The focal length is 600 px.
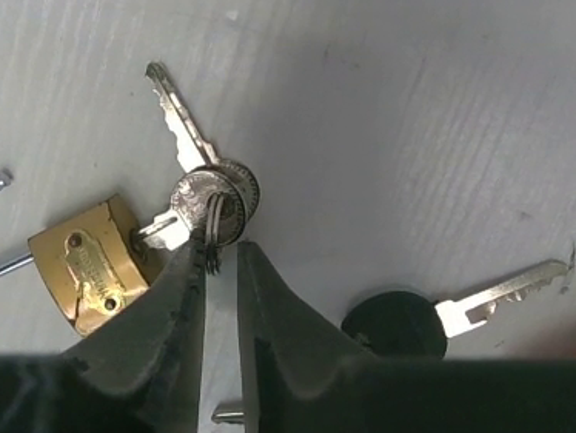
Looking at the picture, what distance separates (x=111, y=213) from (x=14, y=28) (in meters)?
0.052

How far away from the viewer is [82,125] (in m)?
0.146

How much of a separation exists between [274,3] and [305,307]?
70 mm

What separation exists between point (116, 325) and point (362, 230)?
74mm

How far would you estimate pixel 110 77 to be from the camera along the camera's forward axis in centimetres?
14.2

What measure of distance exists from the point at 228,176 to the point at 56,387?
0.112 meters

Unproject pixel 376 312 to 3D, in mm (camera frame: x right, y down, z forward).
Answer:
(21, 23, 151)

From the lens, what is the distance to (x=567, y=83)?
0.133 meters

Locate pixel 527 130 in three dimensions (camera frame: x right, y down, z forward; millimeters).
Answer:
(53, -19, 137)

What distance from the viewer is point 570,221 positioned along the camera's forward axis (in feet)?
0.468

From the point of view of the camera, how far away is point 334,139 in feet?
0.464

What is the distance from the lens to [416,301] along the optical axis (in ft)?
0.488

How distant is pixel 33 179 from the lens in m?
0.152

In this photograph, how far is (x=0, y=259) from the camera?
6.33 inches

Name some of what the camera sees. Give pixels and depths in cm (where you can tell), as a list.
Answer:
- small brass padlock (90,267): 14.5 cm
- black-headed key (395,322): 14.9 cm
- key ring (216,193)
- silver key (168,228): 14.7 cm
